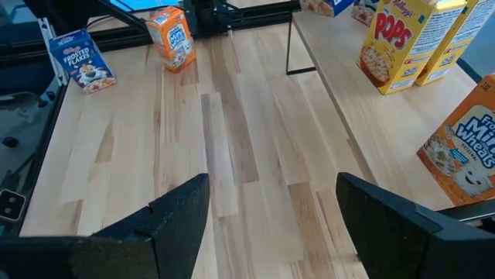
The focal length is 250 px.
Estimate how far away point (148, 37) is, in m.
0.672
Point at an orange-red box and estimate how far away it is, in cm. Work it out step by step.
Location: (169, 38)
Opposite edges: (156, 45), (189, 32)
Size in the image = √((189 - 156)² + (45 - 32)²) = 35 px
Actual size ≈ 8.3 cm
Distance = focal length × actual size / size in the image = 250 × 8.3 / 35 = 59.3 cm
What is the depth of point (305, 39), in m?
0.418
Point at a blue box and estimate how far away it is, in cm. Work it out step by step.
Location: (80, 60)
Opposite edges: (66, 71), (99, 51)
Size in the image = √((99 - 66)² + (71 - 51)²) = 39 px
Actual size ≈ 8.0 cm
Distance = focal length × actual size / size in the image = 250 × 8.0 / 39 = 51.3 cm
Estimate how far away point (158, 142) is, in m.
0.498
